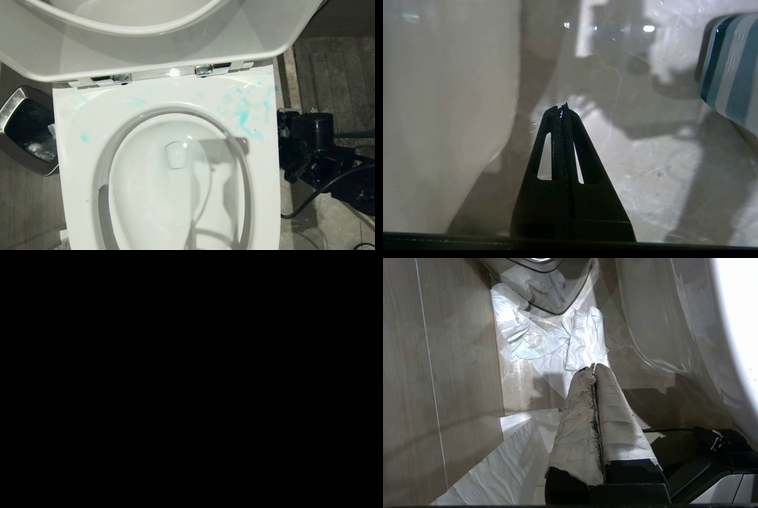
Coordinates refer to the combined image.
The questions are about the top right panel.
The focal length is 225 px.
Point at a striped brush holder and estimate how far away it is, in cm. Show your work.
Pixel: (730, 69)
Opposite edges: (729, 15), (729, 119)
Apparent span = 119 - 15 = 104 px
True span ~ 11.1 cm
Depth = focal length * true span / apparent span = 225 * 11.1 / 104 = 24.0 cm
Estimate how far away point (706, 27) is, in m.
0.250
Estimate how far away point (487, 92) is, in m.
0.346
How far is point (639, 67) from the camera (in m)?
0.282
